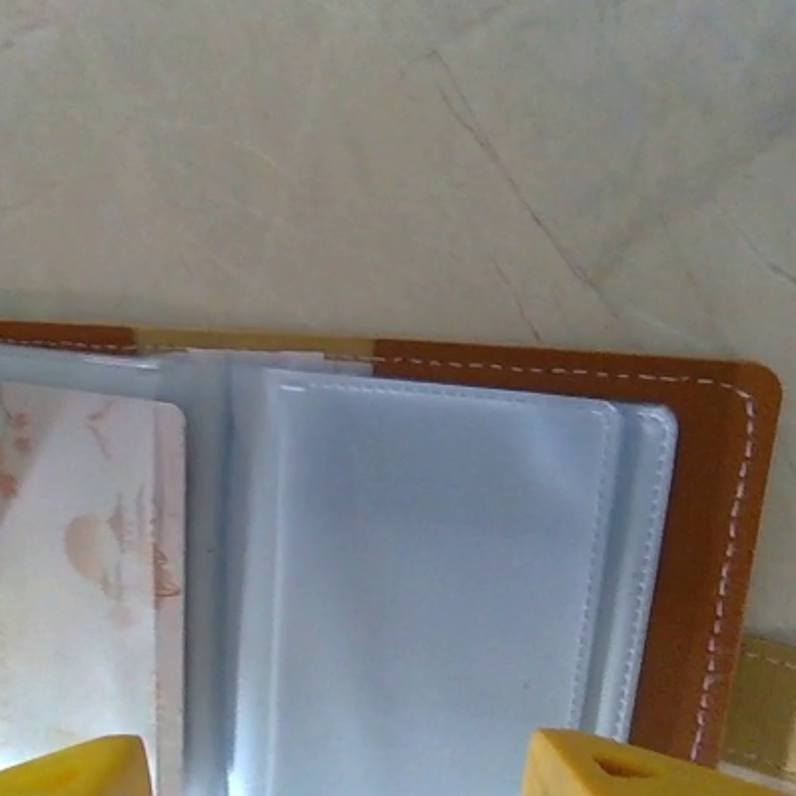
With x increasing rightward, is the step dx from the card holder @ (x=719, y=539) to the image centre positive? -> no
Would an arrow drawn from the gripper pointing away from the credit card @ (x=72, y=601) aim to the right or left? -> right
Ignoring the half of the frame that the part of the card holder @ (x=719, y=539) is missing from, which half remains to look at, right or left? -> right
